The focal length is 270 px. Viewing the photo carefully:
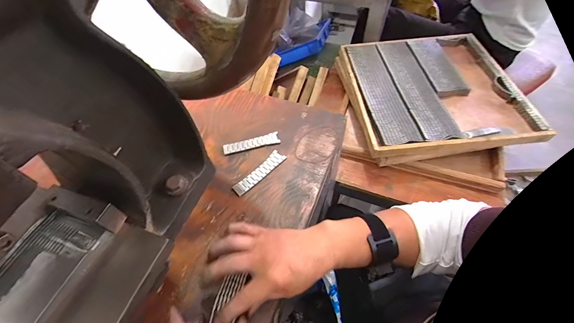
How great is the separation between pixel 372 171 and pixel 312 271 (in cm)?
42.5

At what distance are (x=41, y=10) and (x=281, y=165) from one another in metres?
0.298

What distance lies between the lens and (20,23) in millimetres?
185

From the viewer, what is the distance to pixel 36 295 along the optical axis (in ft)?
0.769

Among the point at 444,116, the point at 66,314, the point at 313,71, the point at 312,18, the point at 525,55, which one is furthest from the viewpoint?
the point at 312,18

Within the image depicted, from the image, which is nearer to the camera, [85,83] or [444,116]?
[85,83]

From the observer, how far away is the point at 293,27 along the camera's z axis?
138.0 centimetres

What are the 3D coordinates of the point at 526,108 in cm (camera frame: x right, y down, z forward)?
(57.5, -12.7, 65.0)

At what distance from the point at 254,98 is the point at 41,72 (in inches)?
12.55

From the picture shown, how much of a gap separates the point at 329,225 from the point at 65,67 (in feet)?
0.978

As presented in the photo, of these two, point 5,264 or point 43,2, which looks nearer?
point 43,2

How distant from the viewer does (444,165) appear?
2.107 feet

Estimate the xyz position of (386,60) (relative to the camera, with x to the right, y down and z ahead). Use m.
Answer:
(0.281, -0.284, 0.763)

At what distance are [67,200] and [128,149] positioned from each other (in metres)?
0.075

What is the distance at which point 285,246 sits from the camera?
0.299m

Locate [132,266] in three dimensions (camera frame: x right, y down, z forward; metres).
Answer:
(-0.145, 0.099, 0.255)

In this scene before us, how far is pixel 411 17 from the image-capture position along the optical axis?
91.3cm

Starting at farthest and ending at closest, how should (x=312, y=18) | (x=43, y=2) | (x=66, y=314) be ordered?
(x=312, y=18), (x=66, y=314), (x=43, y=2)

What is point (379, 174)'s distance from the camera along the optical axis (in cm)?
65.6

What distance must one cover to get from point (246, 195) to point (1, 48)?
0.274 m

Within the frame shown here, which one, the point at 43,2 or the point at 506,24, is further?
the point at 506,24

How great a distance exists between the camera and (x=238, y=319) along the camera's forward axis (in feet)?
0.938

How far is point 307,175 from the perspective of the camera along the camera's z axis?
1.314 ft
